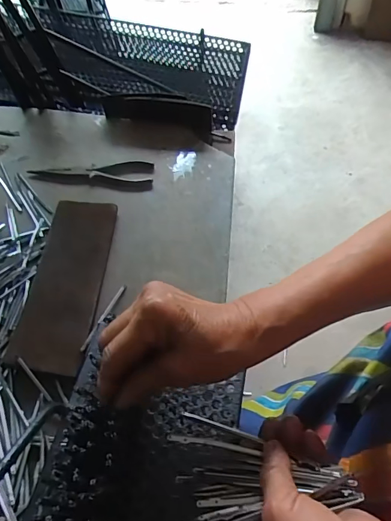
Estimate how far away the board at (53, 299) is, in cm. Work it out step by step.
Edge pixels: (94, 202), (41, 372)
Real span across the view ~ 22.3 cm
Span in the image = sqrt((94 - 41)**2 + (372 - 202)**2) = 178 px
Focal length ~ 420 px
Depth = focal length * real span / span in the image = 420 * 22.3 / 178 = 52.6 cm
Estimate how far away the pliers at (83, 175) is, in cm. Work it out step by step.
Edge pixels: (28, 174), (152, 174)
Real span across the view ~ 19.3 cm
Span in the image = 152 - 28 = 124 px
Depth = focal length * real span / span in the image = 420 * 19.3 / 124 = 65.4 cm
